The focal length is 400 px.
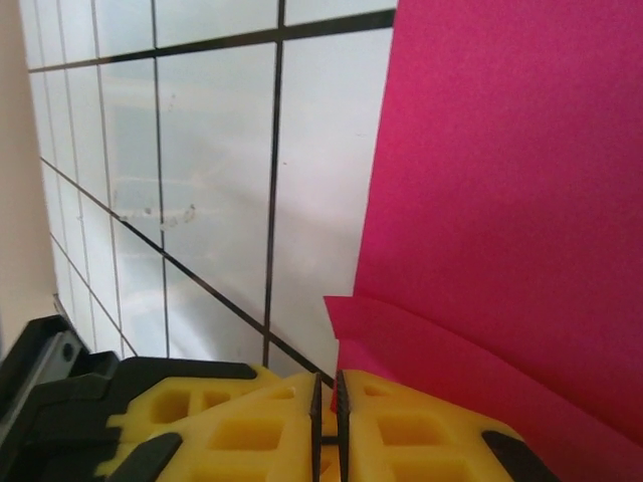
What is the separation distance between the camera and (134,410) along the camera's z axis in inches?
4.02

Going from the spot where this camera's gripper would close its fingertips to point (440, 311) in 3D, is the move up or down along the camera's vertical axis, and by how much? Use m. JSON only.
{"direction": "up", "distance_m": 0.020}

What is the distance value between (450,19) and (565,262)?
51 mm

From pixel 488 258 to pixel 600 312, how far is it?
2.0cm

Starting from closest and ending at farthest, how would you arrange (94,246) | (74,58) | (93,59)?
(93,59)
(74,58)
(94,246)

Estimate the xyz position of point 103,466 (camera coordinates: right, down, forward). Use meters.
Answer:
(-0.050, 0.051, 0.091)

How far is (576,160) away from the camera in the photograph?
6.5 centimetres

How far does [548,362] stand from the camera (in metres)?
0.072

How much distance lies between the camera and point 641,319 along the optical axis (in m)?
0.061

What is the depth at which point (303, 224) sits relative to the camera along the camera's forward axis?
12.1 cm

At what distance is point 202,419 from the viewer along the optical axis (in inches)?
2.69

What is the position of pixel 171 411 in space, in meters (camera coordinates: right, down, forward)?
(-0.041, 0.046, 0.108)

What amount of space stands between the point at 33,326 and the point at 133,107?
0.452 ft

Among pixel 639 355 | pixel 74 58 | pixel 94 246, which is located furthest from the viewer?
pixel 94 246

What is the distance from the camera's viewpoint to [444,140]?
8.2 cm

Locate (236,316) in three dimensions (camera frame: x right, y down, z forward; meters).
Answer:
(-0.035, 0.029, 0.163)

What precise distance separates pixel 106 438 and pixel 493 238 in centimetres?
9.9

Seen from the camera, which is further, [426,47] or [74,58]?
[74,58]

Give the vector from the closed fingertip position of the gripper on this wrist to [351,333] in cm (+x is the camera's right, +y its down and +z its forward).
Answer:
(0.6, -1.0, 1.7)

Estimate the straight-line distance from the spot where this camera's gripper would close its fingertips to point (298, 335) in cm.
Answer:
4.1

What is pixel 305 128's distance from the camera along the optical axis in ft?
0.374

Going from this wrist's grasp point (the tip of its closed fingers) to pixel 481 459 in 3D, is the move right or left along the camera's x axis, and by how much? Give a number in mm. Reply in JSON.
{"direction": "right", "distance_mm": 21}

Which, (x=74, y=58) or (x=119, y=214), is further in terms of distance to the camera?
(x=74, y=58)

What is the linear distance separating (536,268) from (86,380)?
0.114 metres

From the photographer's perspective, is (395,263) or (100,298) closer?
(395,263)

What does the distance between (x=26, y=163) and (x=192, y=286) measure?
1.583 feet

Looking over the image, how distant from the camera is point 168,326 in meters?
0.229
